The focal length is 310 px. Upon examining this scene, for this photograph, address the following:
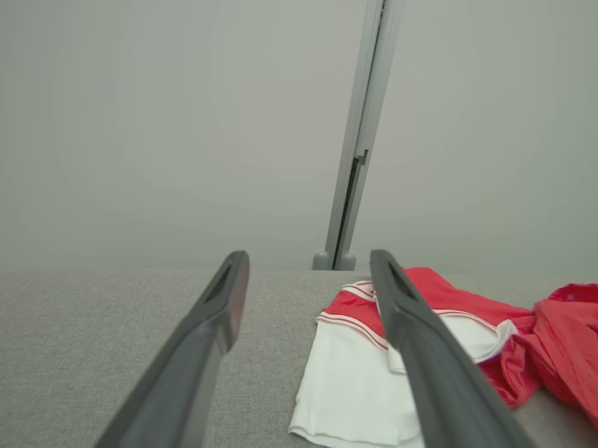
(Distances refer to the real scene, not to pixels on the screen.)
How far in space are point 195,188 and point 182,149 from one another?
0.273 feet

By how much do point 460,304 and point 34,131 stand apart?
773mm

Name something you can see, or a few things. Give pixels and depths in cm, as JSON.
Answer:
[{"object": "garment", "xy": [578, 348], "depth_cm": 25.6}]

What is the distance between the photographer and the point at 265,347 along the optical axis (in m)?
0.28

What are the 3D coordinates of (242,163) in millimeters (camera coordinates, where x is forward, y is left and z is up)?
(664, 119, 127)

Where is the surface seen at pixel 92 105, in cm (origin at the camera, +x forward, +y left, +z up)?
(58.5, 38.1, 21.9)

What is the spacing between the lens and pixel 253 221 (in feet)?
2.35

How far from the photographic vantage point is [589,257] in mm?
896

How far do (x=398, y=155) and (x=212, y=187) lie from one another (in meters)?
0.42

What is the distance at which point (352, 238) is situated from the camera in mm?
770

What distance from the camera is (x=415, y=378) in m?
0.07

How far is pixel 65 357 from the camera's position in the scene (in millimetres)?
248

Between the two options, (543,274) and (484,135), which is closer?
(484,135)

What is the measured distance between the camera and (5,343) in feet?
0.84

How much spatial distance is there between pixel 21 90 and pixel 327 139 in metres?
0.57

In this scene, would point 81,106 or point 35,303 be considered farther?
point 81,106

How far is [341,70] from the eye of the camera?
0.62m

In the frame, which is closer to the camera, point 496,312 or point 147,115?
point 496,312
